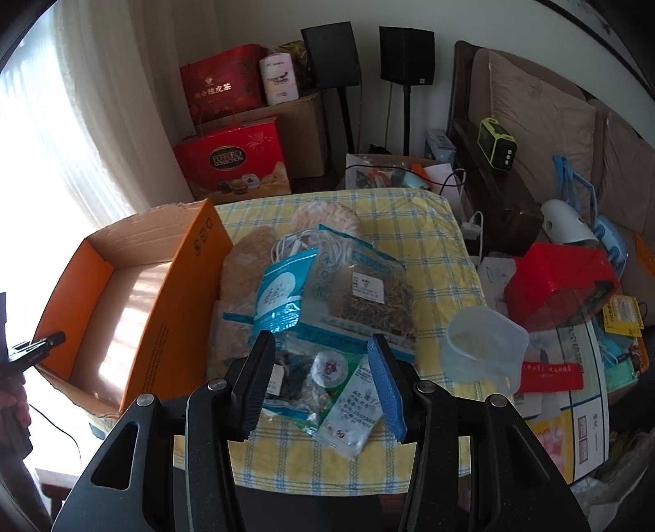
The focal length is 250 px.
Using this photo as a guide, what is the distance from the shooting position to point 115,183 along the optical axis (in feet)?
1.199

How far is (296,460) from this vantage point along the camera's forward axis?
0.537 ft

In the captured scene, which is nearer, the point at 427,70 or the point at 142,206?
the point at 142,206

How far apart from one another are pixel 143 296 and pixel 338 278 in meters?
0.295

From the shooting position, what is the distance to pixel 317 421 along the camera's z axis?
177 mm

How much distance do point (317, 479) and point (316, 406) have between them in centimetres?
6.6

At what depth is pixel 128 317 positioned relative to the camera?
0.923 ft

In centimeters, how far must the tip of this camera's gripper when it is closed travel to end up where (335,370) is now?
7.6

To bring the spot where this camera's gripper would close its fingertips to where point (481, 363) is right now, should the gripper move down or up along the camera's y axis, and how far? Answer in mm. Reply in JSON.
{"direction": "down", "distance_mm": 26}

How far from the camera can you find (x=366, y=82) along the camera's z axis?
0.758 metres

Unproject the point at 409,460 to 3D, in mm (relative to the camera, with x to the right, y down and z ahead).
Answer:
(70, 153, 151)

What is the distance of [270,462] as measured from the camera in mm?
163

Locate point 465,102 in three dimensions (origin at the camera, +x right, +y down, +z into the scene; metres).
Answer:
(0.568, -0.670, 0.710)

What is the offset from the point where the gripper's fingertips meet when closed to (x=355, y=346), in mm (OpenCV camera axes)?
(24, 21, 55)

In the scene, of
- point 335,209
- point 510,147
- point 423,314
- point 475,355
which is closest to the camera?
point 475,355

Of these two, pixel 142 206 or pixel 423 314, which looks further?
pixel 142 206

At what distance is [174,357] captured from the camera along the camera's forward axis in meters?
0.176

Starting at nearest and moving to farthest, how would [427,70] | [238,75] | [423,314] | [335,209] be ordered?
[423,314] → [335,209] → [238,75] → [427,70]

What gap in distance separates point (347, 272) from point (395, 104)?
3.092ft

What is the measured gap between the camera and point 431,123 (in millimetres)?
881

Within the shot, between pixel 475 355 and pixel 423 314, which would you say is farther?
pixel 423 314

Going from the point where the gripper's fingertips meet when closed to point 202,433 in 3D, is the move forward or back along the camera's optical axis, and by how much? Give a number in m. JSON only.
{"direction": "back", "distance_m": 0.078}

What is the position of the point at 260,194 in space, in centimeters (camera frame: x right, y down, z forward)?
(-18.8, -23.5, 73.5)

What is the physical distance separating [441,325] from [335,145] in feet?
3.008

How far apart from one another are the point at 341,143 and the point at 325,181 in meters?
0.298

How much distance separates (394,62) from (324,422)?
3.128ft

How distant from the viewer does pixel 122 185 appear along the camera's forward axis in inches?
15.04
